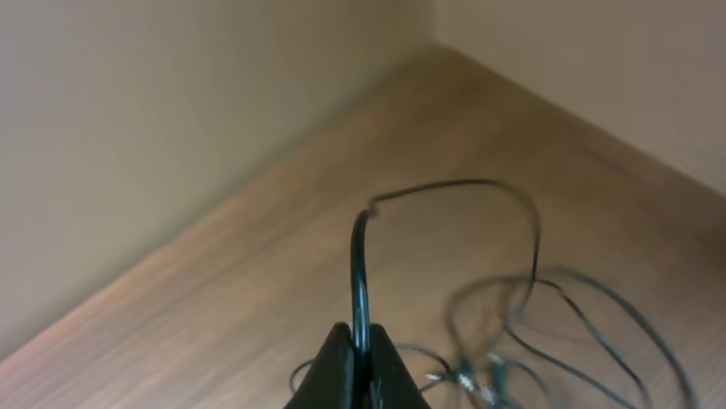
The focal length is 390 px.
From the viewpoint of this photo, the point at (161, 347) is 47.8 cm away.
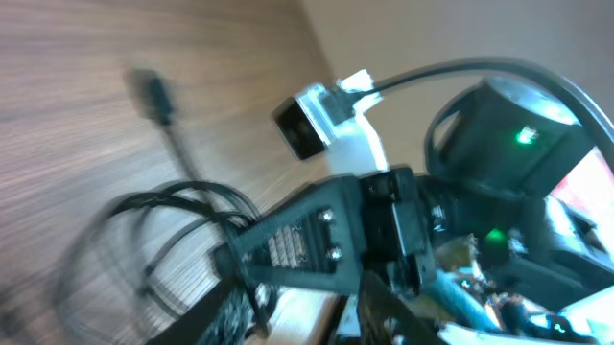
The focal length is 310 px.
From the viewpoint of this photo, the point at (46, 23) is 26.8 cm away.
